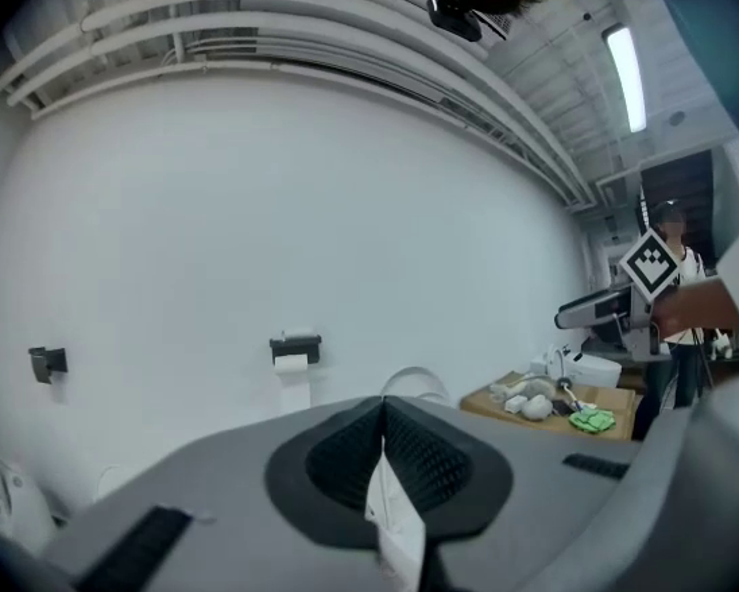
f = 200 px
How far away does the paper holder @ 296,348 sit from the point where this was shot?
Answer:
63.3 cm
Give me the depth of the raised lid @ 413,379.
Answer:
68.2 cm
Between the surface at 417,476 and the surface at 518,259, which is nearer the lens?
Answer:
the surface at 417,476
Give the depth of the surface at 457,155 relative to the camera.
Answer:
118.3 cm
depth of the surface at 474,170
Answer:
123.6 cm
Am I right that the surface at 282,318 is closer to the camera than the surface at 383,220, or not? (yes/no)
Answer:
yes
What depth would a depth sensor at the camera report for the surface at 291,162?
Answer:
73.6 cm
